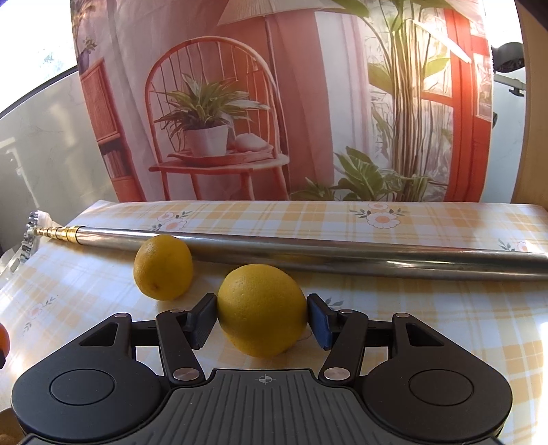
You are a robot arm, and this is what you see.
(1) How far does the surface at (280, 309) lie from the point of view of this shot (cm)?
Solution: 11.6 cm
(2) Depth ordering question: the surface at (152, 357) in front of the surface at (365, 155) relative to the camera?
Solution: Yes
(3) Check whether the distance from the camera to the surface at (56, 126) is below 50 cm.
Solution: No
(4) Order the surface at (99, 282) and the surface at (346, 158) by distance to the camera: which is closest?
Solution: The surface at (99, 282)
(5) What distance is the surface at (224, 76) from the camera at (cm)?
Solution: 51.6 cm
